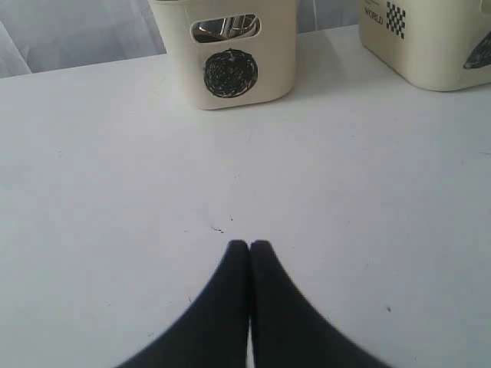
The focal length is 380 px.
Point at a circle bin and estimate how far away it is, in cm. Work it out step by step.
Pixel: (261, 46)
Opposite edges: (168, 55), (295, 55)
Size in the image = 295 - 168 = 127 px
Actual size ≈ 15.7 cm
Distance from the camera = focal length × actual size / size in the image = 380 × 15.7 / 127 = 47.0 cm
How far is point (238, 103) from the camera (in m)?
0.494
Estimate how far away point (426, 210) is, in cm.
31.7
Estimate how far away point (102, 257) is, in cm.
32.4
